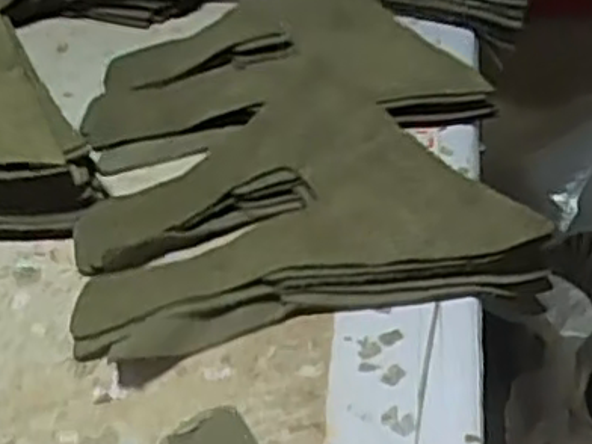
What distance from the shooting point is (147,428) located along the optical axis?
14.52 inches

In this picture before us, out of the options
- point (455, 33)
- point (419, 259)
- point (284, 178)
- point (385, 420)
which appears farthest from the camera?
point (455, 33)

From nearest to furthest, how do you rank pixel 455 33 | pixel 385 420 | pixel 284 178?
pixel 385 420 < pixel 284 178 < pixel 455 33

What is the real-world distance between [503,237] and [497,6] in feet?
0.624

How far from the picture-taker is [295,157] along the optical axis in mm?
451

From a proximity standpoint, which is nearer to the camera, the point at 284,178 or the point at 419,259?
the point at 419,259

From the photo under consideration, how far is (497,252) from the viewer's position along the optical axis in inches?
15.71

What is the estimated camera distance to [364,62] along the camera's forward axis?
497 millimetres

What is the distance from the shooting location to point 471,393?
1.198ft

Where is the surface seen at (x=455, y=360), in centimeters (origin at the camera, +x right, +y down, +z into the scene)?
(6.8, 5.9, 38.1)

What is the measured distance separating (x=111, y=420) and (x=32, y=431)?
0.107 feet

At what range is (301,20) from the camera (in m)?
0.544

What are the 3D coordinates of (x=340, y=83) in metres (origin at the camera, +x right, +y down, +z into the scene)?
(0.023, -0.071, 0.476)

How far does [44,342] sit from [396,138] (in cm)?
19.4

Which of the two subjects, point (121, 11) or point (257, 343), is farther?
point (121, 11)

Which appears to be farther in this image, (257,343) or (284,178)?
(284,178)

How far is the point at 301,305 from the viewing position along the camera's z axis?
1.315 ft

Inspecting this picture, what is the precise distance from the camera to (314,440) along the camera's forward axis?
35.6cm

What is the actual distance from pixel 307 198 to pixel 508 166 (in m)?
0.270

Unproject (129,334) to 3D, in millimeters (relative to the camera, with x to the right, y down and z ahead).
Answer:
(-73, 50, 397)

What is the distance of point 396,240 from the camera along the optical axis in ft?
1.332

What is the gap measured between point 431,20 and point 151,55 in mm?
171

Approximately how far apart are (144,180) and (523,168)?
0.310m
